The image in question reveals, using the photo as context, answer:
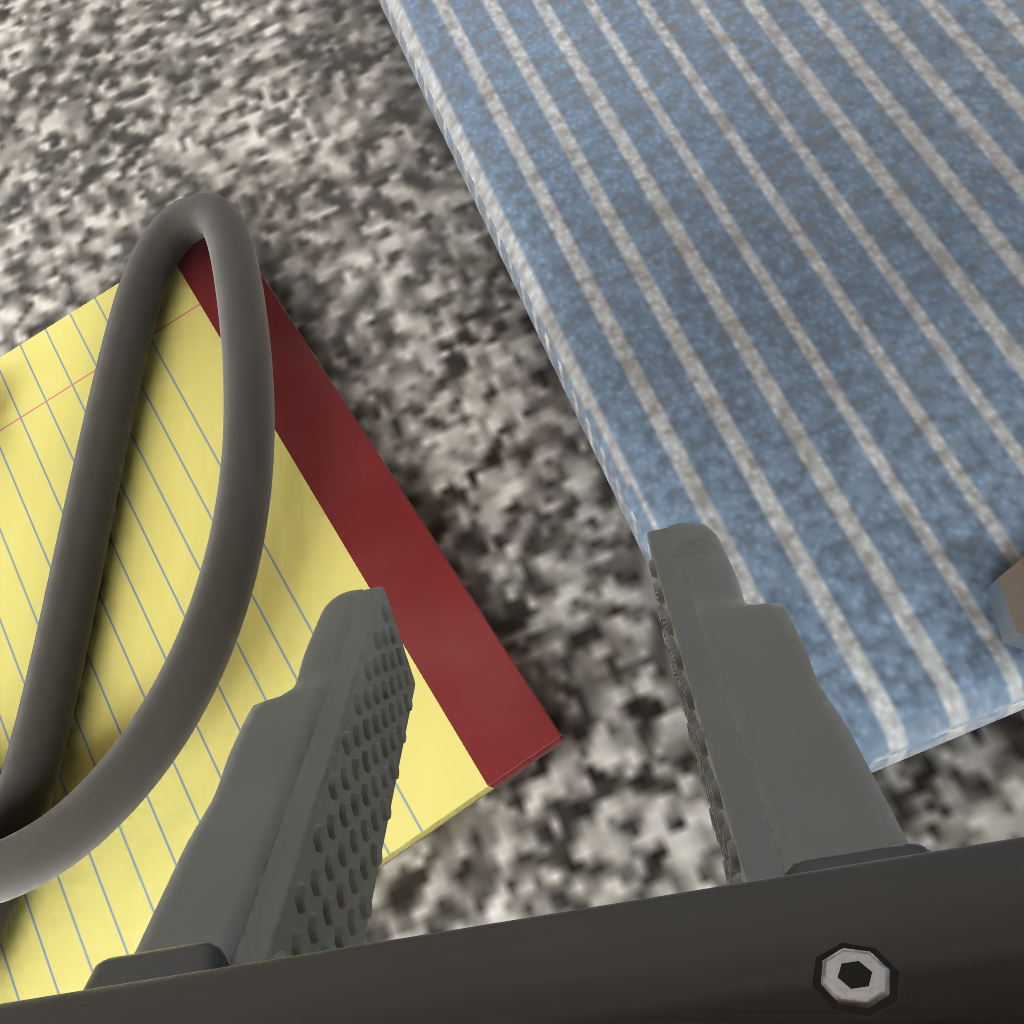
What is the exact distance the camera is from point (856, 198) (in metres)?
0.252

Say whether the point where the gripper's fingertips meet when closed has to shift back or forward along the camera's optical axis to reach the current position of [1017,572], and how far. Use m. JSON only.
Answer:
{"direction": "forward", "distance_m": 0.047}

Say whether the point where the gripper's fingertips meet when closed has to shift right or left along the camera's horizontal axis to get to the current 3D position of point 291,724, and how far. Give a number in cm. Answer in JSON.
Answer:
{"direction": "left", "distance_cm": 3.0}

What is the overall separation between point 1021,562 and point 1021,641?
1.7 cm

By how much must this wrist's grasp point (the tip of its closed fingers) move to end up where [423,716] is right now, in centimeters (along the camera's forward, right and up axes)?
(8.5, -2.5, -3.7)

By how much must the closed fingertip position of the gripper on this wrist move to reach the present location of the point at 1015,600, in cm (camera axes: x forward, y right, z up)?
(4.5, 10.6, -0.3)

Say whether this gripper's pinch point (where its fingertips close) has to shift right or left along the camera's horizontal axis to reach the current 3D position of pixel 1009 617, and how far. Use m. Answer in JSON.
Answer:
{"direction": "right", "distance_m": 0.104}

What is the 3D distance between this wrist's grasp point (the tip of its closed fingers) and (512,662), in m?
0.089

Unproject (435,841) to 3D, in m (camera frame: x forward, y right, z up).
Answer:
(0.233, -0.019, -0.084)

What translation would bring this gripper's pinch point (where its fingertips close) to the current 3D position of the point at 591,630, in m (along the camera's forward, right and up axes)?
(0.094, 0.019, -0.016)

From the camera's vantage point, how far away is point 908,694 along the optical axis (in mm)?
202

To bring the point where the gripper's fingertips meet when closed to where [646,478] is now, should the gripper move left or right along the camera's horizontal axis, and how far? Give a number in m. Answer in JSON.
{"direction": "right", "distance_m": 0.032}

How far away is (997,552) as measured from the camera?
210 millimetres

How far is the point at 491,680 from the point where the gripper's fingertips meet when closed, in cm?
9.0

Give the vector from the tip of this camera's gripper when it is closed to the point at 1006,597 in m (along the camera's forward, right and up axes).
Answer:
(0.045, 0.104, -0.002)

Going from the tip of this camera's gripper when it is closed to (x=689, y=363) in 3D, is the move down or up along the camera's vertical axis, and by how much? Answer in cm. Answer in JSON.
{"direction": "up", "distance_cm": 5.5}

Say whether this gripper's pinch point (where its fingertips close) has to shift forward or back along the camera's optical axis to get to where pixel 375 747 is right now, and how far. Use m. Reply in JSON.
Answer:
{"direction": "back", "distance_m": 0.026}

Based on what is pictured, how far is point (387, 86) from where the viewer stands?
0.334 m
